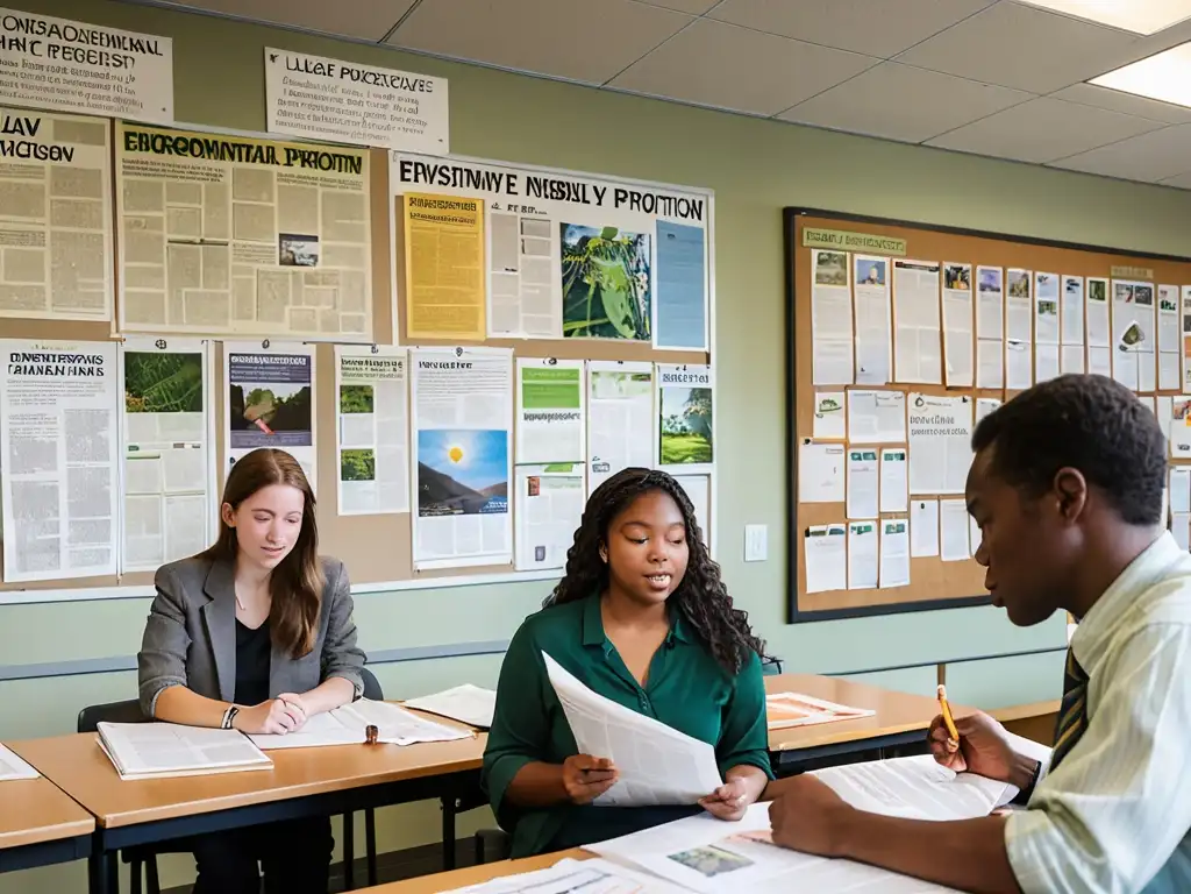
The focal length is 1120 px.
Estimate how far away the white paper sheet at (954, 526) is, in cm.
460.2
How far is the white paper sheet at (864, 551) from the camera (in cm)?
434.8
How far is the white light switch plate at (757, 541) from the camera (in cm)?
411.3
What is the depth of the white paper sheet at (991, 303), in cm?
468.0
